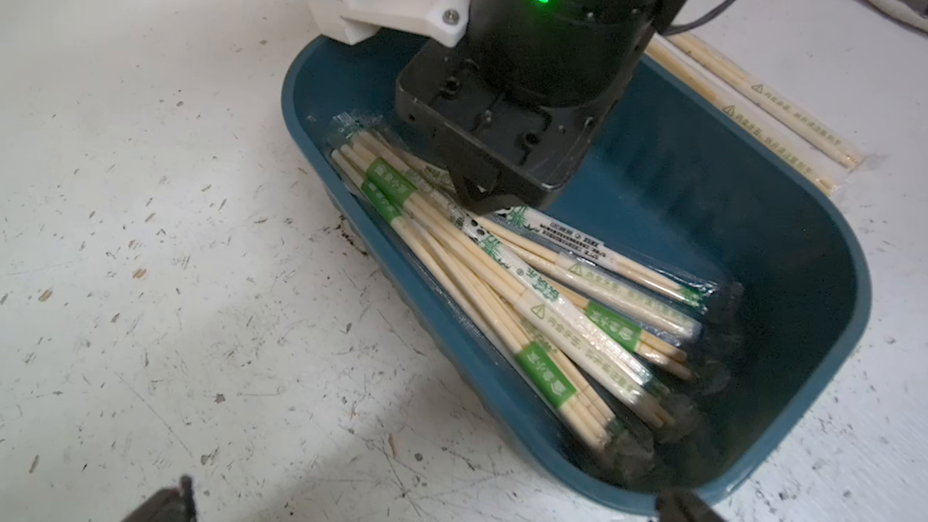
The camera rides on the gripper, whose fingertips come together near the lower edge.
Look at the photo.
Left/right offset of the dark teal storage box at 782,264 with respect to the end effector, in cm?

16.5 cm to the right or so.

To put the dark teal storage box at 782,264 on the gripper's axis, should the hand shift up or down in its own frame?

It's down.

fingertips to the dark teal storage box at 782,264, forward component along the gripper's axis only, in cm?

13.1 cm or so.

